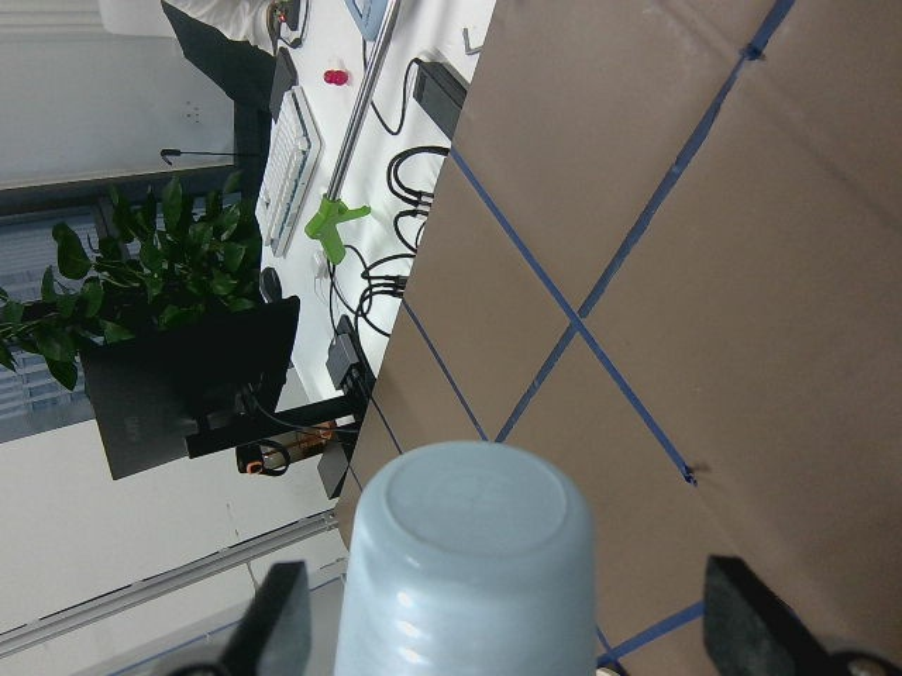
**Question:** How far left or right of the fingertips is the light blue cup at pixel (471, 571)? Use cm.
**Answer:** Left: 0.8 centimetres

